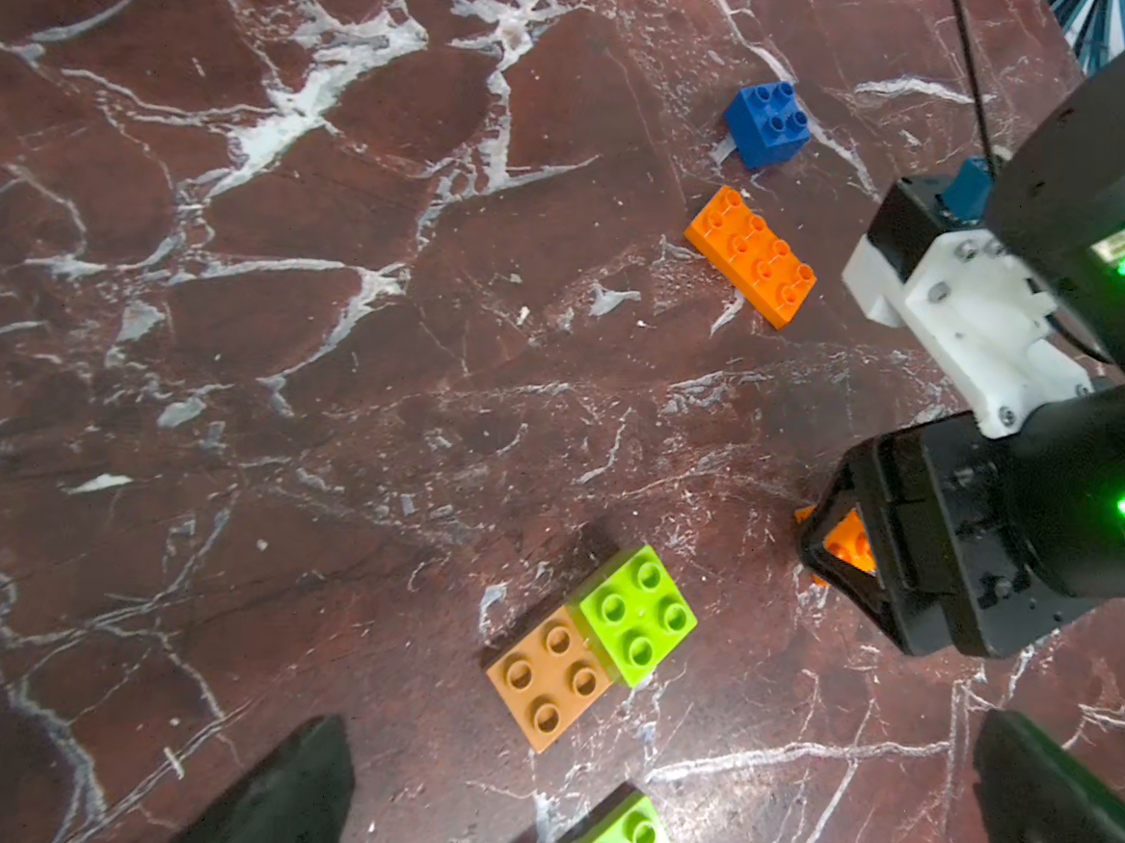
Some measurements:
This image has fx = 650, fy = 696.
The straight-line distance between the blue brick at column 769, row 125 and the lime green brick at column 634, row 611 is 9 inches.
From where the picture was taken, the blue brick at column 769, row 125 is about 13 inches away.
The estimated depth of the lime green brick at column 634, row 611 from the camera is 9 inches.
